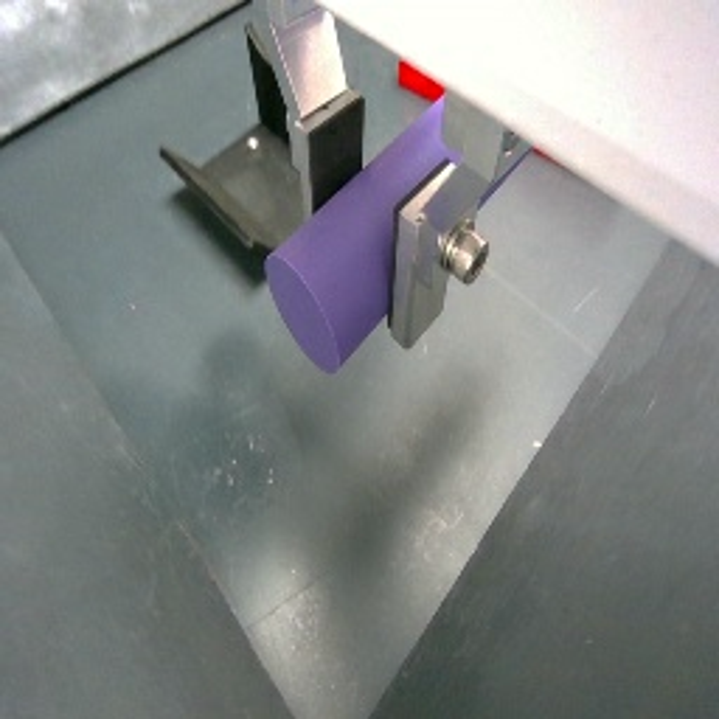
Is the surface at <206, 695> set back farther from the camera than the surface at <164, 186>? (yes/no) No
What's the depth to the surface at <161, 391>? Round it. 0.30 m
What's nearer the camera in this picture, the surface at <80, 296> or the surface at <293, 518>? The surface at <293, 518>
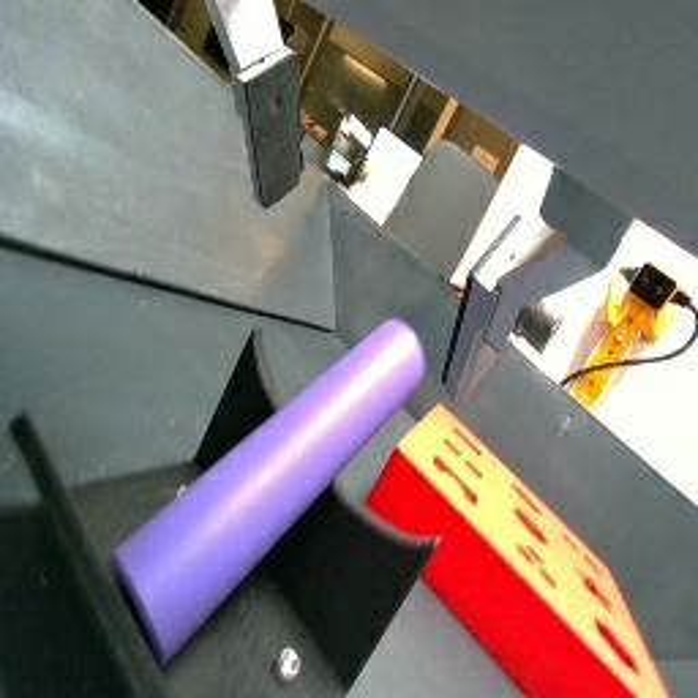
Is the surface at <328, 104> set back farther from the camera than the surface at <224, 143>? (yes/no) Yes
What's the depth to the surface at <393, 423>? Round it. 0.54 m
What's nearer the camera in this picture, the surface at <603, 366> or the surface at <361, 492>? The surface at <361, 492>
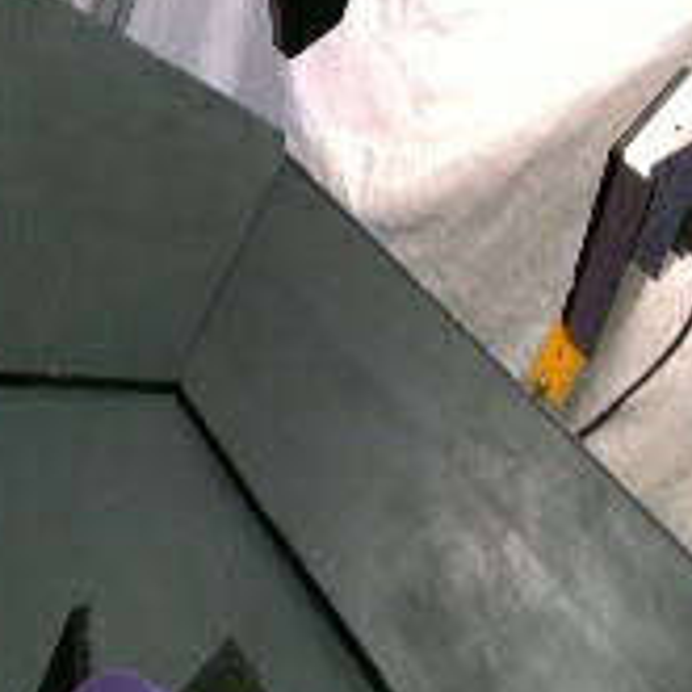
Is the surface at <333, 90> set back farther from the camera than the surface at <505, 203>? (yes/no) Yes
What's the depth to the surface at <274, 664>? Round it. 0.39 m
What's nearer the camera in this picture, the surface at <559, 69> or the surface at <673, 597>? The surface at <673, 597>
